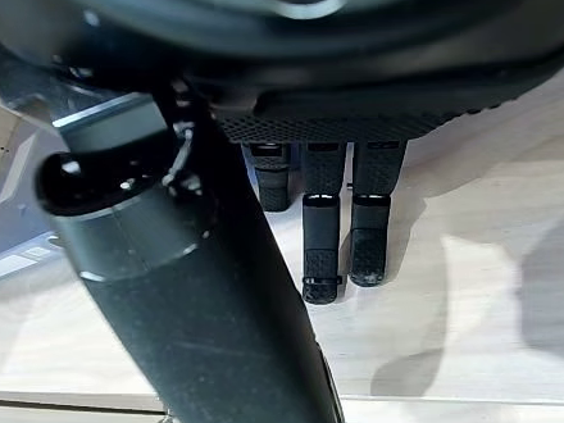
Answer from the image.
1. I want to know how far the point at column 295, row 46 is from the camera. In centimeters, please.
around 5.2 cm
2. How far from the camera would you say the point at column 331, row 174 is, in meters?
around 0.163 m
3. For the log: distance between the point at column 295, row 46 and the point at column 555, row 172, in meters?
around 0.116 m
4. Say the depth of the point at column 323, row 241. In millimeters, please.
around 171 mm
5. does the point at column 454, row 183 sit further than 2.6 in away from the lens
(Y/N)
Y
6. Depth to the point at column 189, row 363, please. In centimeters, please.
around 6.5 cm
